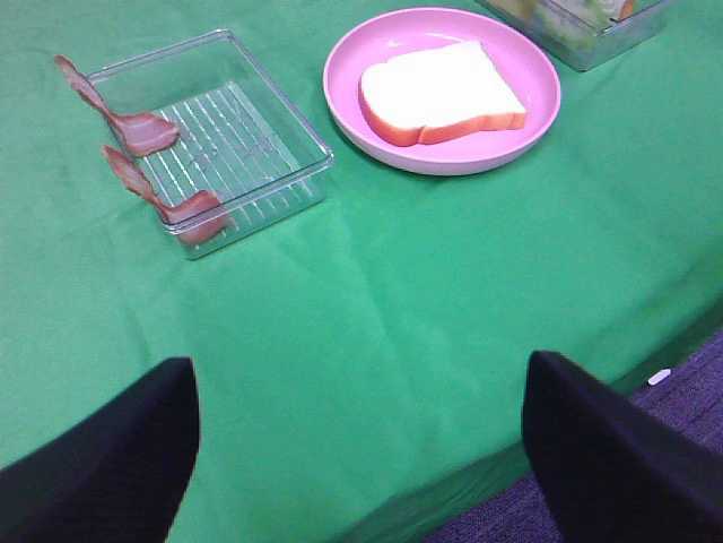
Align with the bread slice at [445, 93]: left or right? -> right
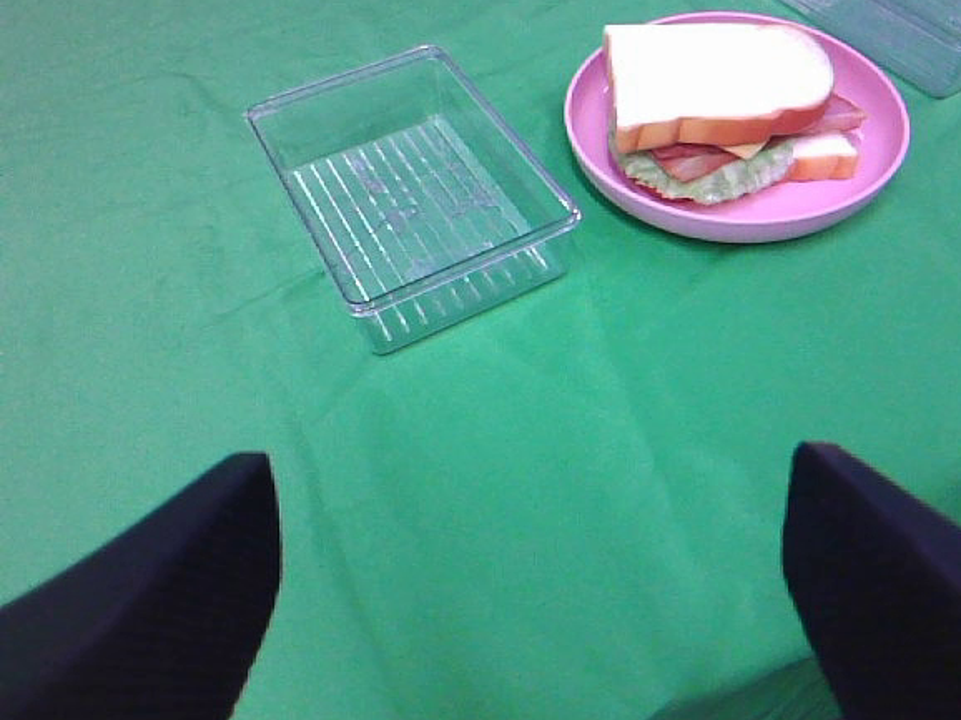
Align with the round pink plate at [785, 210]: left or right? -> right
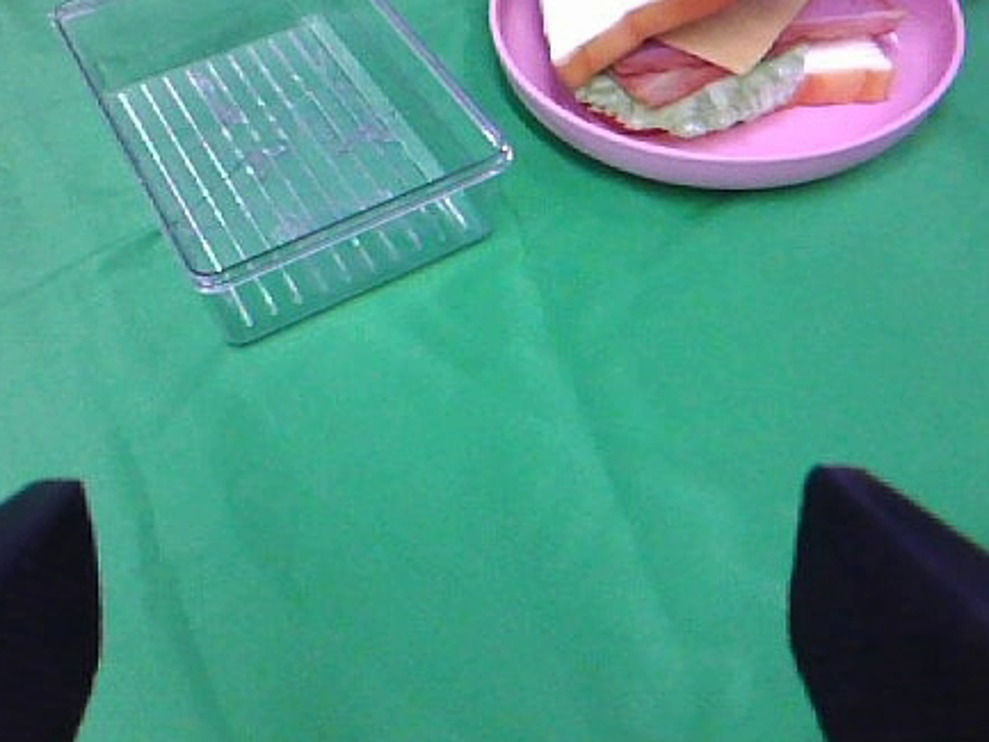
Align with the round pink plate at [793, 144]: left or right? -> right
